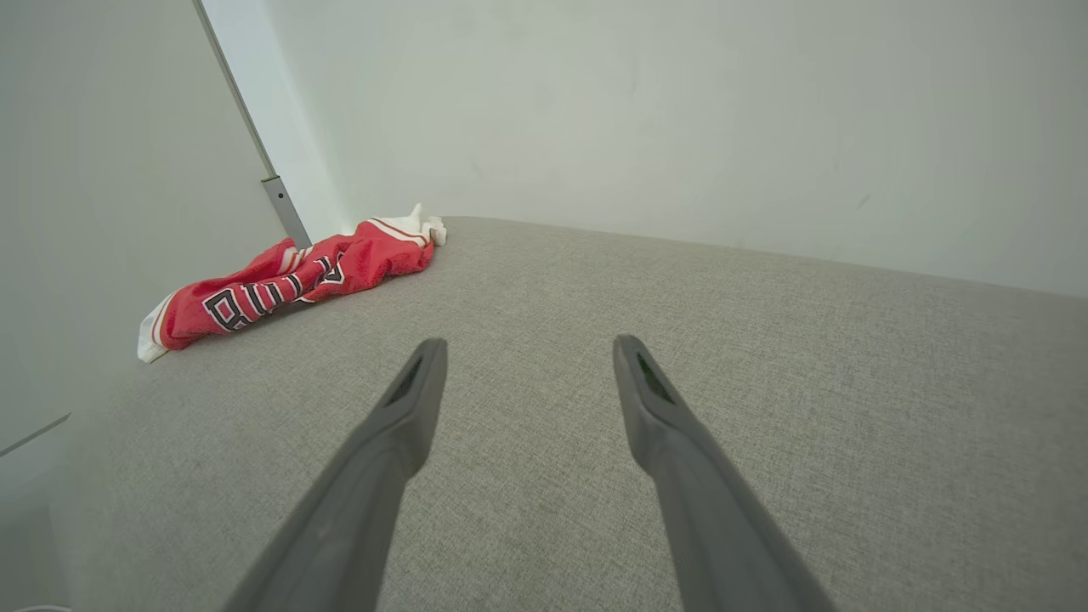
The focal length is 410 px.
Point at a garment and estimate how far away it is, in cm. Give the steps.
Position in the image: (345, 264)
Opposite edges: (140, 326), (443, 224)
Span in pixels = √((443 - 140)² + (326 - 224)²) = 320 px
Actual span ≈ 30.6 cm
Distance = focal length · actual span / span in pixels = 410 · 30.6 / 320 = 39.2 cm
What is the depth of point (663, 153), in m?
0.53
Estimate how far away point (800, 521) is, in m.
0.14
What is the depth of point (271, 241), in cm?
99.7
